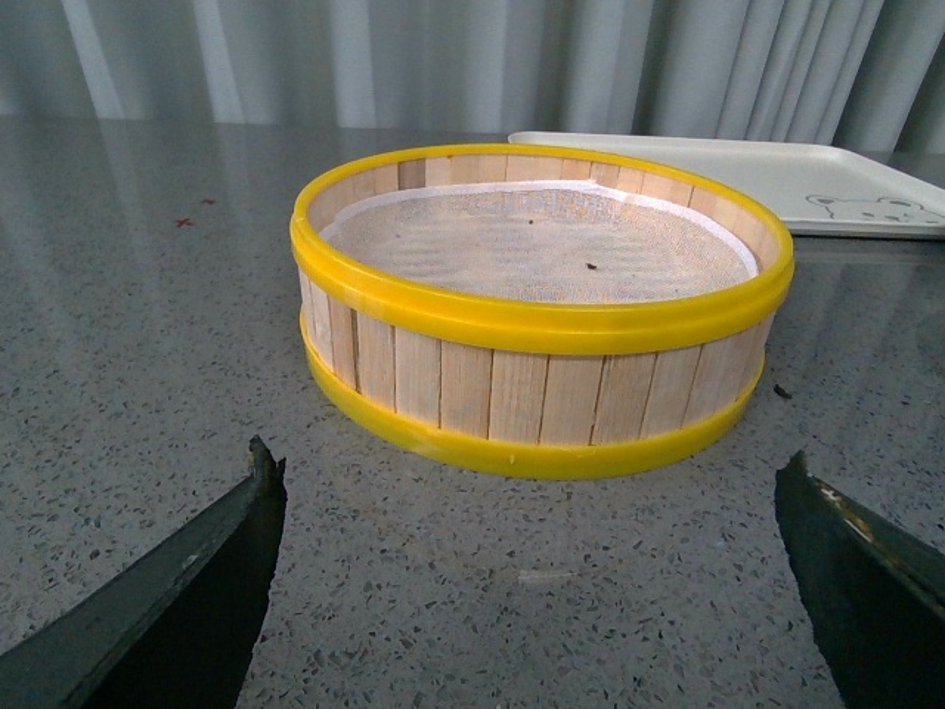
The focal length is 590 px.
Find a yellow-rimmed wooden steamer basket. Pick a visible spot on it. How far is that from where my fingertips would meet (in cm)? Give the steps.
Where the fingertips would meet: pixel (523, 487), depth ≈ 10.2 cm
Yellow-rimmed wooden steamer basket: pixel (533, 387), depth ≈ 19.0 cm
Forward = object depth - fingertip depth = 19.0 - 10.2 = 8.8 cm
Right of the fingertips ≈ 1.1 cm
Down from the fingertips ≈ -1.3 cm
Straight-line distance = √(forward² + right² + down²) = √(8.8² + 1.1² + (-1.3)²) = 9.0 cm
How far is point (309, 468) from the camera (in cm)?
20.9
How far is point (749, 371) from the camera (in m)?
0.226
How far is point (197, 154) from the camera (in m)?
0.583
